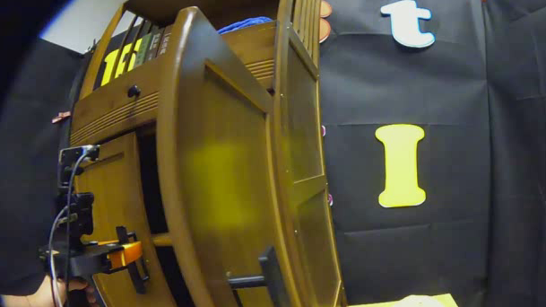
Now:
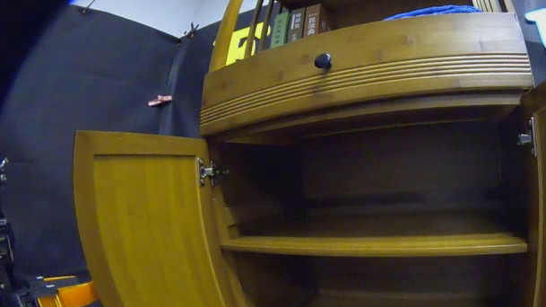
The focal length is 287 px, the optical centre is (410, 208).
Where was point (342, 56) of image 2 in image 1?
[149, 83]
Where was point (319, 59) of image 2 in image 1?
[131, 90]
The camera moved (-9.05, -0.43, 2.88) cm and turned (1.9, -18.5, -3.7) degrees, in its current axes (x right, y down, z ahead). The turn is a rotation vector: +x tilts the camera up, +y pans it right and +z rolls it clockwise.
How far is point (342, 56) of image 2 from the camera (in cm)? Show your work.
In image 1: (149, 83)
Lens distortion: too large to triangulate
Estimated depth ≈ 14.0 cm
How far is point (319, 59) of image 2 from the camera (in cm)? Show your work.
In image 1: (131, 90)
Lens distortion: too large to triangulate
Estimated depth ≈ 13.4 cm
